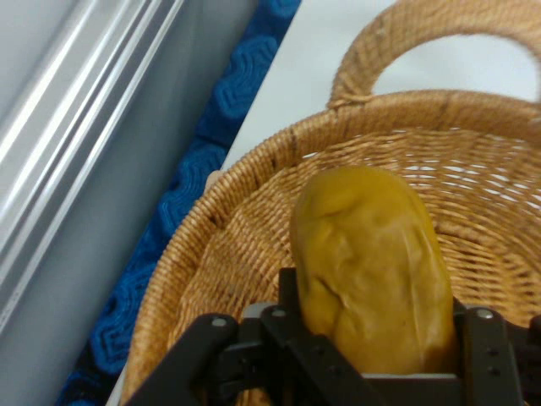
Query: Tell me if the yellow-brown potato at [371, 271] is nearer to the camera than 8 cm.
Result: Nope
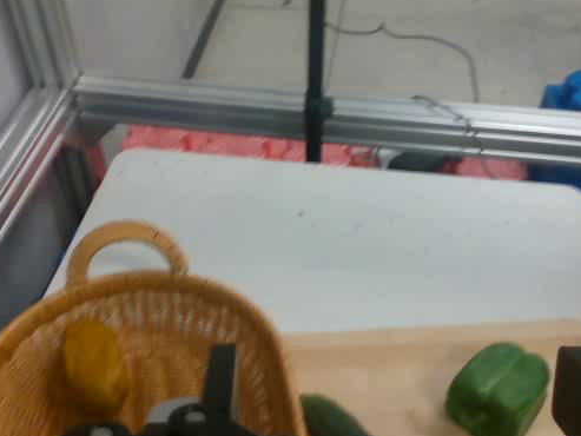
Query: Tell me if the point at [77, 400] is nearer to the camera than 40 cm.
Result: Nope
